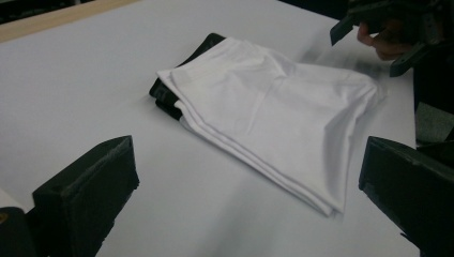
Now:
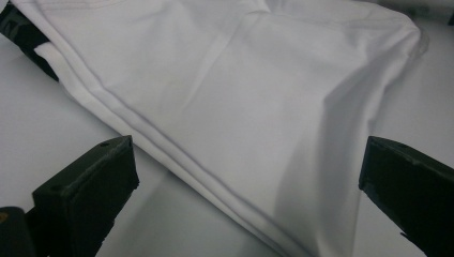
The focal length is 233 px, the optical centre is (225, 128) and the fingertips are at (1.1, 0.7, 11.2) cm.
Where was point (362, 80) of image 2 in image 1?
[346, 116]
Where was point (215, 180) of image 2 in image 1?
[271, 168]
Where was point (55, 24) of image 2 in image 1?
[180, 90]
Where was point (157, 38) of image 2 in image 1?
[226, 95]
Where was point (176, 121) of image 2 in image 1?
[245, 139]
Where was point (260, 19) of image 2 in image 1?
[283, 82]
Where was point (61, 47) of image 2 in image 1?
[185, 102]
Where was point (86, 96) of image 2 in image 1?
[197, 128]
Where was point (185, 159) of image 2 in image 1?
[255, 158]
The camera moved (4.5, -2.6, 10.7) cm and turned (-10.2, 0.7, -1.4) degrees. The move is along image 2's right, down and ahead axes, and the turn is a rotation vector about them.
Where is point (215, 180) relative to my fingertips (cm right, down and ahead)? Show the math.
In image 1: (271, 168)
Lens distortion: small
Without the rotation = (271, 168) rotated by (10.2, -0.7, 1.4) degrees = (267, 127)
Parallax in y = 127 − 180 = -53 px
Pixels from centre = 127 − 128 = -1 px
Depth = (focal length × move down − pixels from centre × move ahead) / parallax = (233 × (-2.6) − (-1) × 10.7) / (-53) = (-605.8 − (-10.7)) / (-53) = -595.1 / (-53) = 11.2 cm
Right of the camera = (x − centre x) × depth / focal length = (215 − 225) × 11.2 / 233 = -0.5 cm
Down from the camera = (y − centre y) × depth / focal length = (180 − 128) × 11.2 / 233 = 2.5 cm
Offset = (right, down, depth) − fingertips = (-0.5, 2.5, 11.2) − (1.1, 0.7, 11.2) = (-1.6, 1.8, 0.0) cm
Between the fingers? maybe
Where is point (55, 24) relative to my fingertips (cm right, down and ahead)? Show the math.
In image 1: (180, 90)
Lens distortion: small
Without the rotation = (180, 90) rotated by (10.2, -0.7, 1.4) degrees = (176, 44)
Parallax in x = 176 − 55 = 121 px
Pixels from centre = 176 − 225 = -49 px
Depth = (focal length × move right − pixels from centre × move ahead) / parallax = (233 × 4.5 − (-49) × 10.7) / 121 = (1048.5 − (-524.3)) / 121 = 1572.8 / 121 = 13.0 cm
Right of the camera ≈ -9.7 cm
Down from the camera ≈ -5.9 cm
Offset = (right, down, depth) − fingertips = (-9.7, -5.9, 13.0) − (1.1, 0.7, 11.2) = (-10.8, -6.6, 1.8) cm
Between the fingers? no
